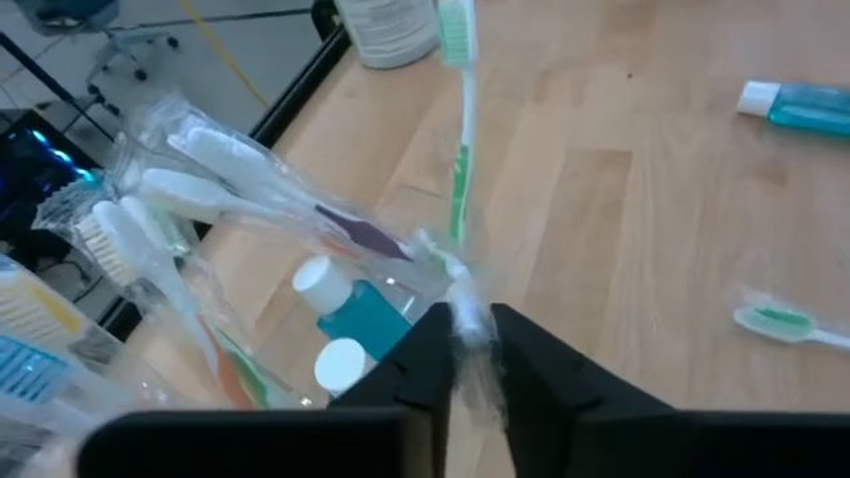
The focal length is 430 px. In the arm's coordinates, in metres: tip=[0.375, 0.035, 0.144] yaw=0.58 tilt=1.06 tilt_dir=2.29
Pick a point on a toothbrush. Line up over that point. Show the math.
Toothbrush: at (780, 324)
Where the gripper would land: (516, 459)
Gap right in the picture ≈ 0.145 m
Gap up in the picture ≈ 0.055 m
Picture right, in the arm's axes = (cos(yaw), sin(yaw)) = (cos(0.58), sin(0.58)) = (0.836, 0.548)
Picture up, in the arm's axes = (-sin(yaw), cos(yaw)) = (-0.548, 0.836)
Move = gap right * picture right + gap up * picture up = 0.145 * (0.836, 0.548) + 0.055 * (-0.548, 0.836) = (0.091, 0.125) m
Target = tip + move = (0.375, 0.035) + (0.091, 0.125) = (0.466, 0.160) m
Length of the move = sqrt(0.091^2 + 0.125^2) = 0.155 m
Lined up to begin with (within 0.02 m)? 0.155 >= 0.02, so no
